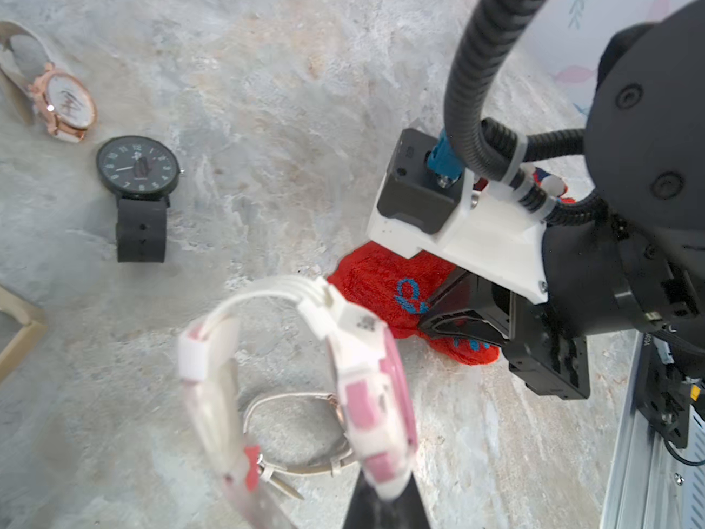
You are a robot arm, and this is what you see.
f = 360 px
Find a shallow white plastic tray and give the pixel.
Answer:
I can't answer that: there isn't a shallow white plastic tray in the photo.
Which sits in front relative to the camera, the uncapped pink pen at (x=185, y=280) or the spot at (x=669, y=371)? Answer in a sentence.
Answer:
I can't spot any uncapped pink pen.
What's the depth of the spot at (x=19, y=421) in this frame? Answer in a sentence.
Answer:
The spot at (x=19, y=421) is at a depth of 17.2 centimeters.
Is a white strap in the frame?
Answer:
yes
